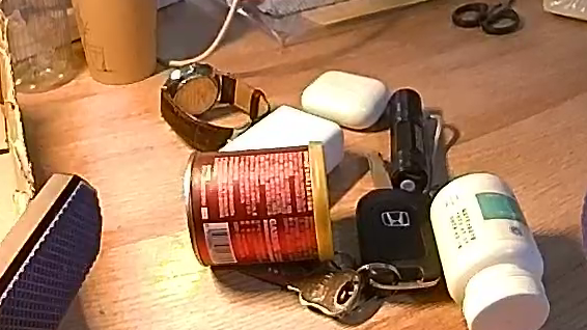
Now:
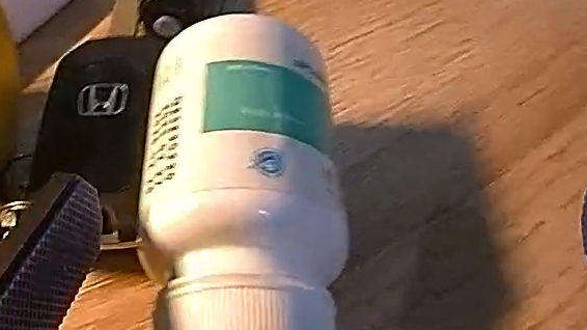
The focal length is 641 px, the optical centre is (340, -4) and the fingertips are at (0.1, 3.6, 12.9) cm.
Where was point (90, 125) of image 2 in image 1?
[392, 231]
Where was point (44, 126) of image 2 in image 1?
[360, 233]
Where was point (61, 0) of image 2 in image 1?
[332, 169]
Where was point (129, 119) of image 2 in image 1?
[414, 229]
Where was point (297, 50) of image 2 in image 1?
[509, 190]
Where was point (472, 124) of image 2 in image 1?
[576, 234]
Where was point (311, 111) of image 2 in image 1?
[522, 215]
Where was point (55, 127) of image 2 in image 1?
[369, 233]
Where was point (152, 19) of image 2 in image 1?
[399, 181]
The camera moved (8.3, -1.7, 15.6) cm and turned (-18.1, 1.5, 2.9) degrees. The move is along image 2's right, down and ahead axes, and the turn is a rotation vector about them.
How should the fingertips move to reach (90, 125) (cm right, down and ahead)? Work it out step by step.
Match in image 1: (392, 231)
Lens distortion: too large to triangulate
Depth ≈ 15.0 cm
Right of the camera ≈ -6.3 cm
Down from the camera ≈ 3.2 cm
From the fingertips = (right, down, depth) - fingertips = (-6.3, 3.2, 15.0) - (0.1, 3.6, 12.9) = (-6.4, -0.4, 2.1) cm
Between the fingers? no
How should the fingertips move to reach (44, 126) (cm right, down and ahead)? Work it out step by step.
Match in image 1: (360, 233)
Lens distortion: too large to triangulate
Depth ≈ 15.0 cm
Right of the camera ≈ -7.6 cm
Down from the camera ≈ 3.3 cm
From the fingertips = (right, down, depth) - fingertips = (-7.6, 3.3, 15.0) - (0.1, 3.6, 12.9) = (-7.7, -0.3, 2.1) cm
Between the fingers? no
